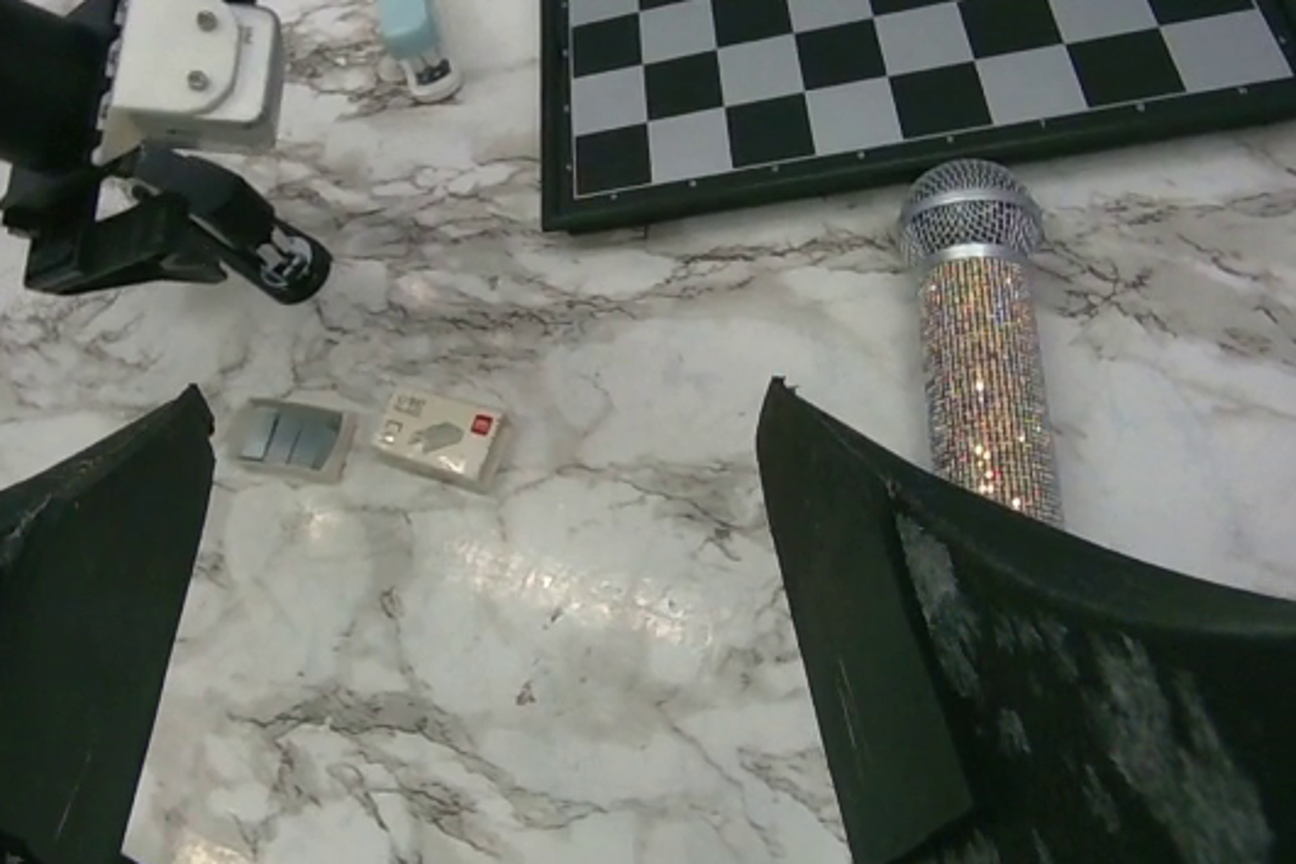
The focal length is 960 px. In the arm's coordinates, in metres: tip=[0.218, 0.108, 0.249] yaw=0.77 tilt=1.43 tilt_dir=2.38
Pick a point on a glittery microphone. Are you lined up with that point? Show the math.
Glittery microphone: at (979, 335)
Where the gripper would land, going straight down: (704, 678)
Offset right in the picture ~ 0.114 m
Offset up in the picture ~ 0.100 m
Picture right, in the arm's axes = (cos(yaw), sin(yaw)) = (cos(0.77), sin(0.77)) = (0.718, 0.696)
Picture up, in the arm's axes = (-sin(yaw), cos(yaw)) = (-0.696, 0.718)
Move = offset right * picture right + offset up * picture up = 0.114 * (0.718, 0.696) + 0.100 * (-0.696, 0.718) = (0.012, 0.151) m
Target = tip + move = (0.218, 0.108) + (0.012, 0.151) = (0.230, 0.259) m
Distance to move = sqrt(0.012**2 + 0.151**2) = 0.151 m
Lined up (within 0.02 m)? 0.151 >= 0.02, so no
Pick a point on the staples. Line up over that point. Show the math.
Staples: at (296, 433)
Where the gripper would land, going straight down: (704, 678)
Offset right in the picture ~ -0.168 m
Offset up in the picture ~ 0.113 m
Picture right, in the arm's axes = (cos(yaw), sin(yaw)) = (cos(0.77), sin(0.77)) = (0.718, 0.696)
Picture up, in the arm's axes = (-sin(yaw), cos(yaw)) = (-0.696, 0.718)
Move = offset right * picture right + offset up * picture up = -0.168 * (0.718, 0.696) + 0.113 * (-0.696, 0.718) = (-0.199, -0.036) m
Target = tip + move = (0.218, 0.108) + (-0.199, -0.036) = (0.019, 0.072) m
Distance to move = sqrt((-0.199)**2 + (-0.036)**2) = 0.202 m
Already lined up (within 0.02 m)? 0.202 >= 0.02, so no
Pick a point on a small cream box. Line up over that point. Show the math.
Small cream box: at (442, 440)
Where the gripper would land, going straight down: (704, 678)
Offset right in the picture ~ -0.096 m
Offset up in the picture ~ 0.098 m
Picture right, in the arm's axes = (cos(yaw), sin(yaw)) = (cos(0.77), sin(0.77)) = (0.718, 0.696)
Picture up, in the arm's axes = (-sin(yaw), cos(yaw)) = (-0.696, 0.718)
Move = offset right * picture right + offset up * picture up = -0.096 * (0.718, 0.696) + 0.098 * (-0.696, 0.718) = (-0.137, 0.004) m
Target = tip + move = (0.218, 0.108) + (-0.137, 0.004) = (0.081, 0.112) m
Distance to move = sqrt((-0.137)**2 + 0.004**2) = 0.137 m
Already lined up (within 0.02 m)? 0.137 >= 0.02, so no
